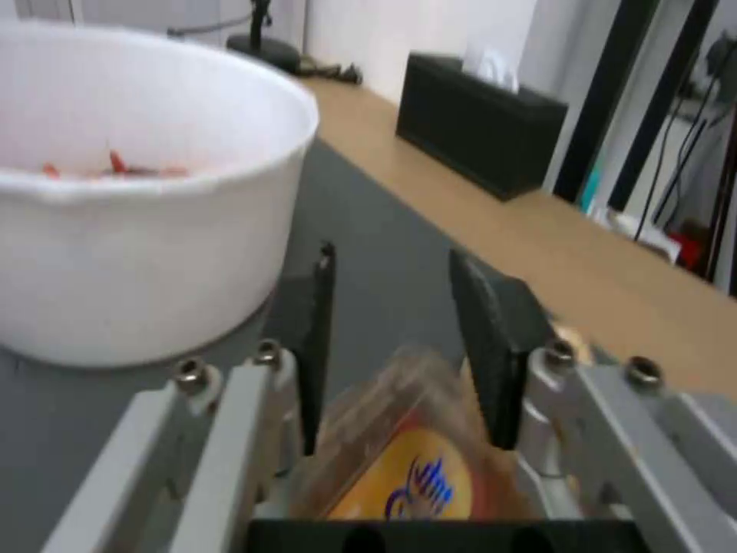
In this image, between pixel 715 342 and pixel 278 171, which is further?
pixel 715 342

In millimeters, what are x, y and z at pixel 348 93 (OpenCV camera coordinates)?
(-38, -257, 715)

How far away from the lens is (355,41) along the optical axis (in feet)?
2.613

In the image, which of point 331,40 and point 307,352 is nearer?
point 307,352

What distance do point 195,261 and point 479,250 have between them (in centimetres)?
28.3

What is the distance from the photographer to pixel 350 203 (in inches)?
15.40

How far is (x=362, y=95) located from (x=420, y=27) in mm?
139

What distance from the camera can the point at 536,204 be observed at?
50.2 centimetres

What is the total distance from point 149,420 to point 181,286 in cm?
13.4

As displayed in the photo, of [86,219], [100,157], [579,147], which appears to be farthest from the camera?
[579,147]

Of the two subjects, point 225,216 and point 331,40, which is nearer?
point 225,216

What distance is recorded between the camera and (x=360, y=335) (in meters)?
0.262

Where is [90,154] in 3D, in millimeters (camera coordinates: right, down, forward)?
(-225, -71, 300)

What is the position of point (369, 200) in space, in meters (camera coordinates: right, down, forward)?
(0.001, -0.058, 0.406)

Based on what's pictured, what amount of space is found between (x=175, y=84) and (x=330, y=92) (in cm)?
39.9

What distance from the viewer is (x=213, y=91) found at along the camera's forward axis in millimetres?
326

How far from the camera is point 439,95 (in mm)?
521

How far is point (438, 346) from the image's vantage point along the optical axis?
0.892 feet

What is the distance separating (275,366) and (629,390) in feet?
0.231

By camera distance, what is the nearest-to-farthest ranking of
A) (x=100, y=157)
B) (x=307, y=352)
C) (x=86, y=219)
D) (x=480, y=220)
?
(x=307, y=352), (x=86, y=219), (x=100, y=157), (x=480, y=220)

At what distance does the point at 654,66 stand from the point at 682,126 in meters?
0.496

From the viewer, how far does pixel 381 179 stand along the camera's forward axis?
0.463m

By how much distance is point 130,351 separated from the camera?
0.644 feet
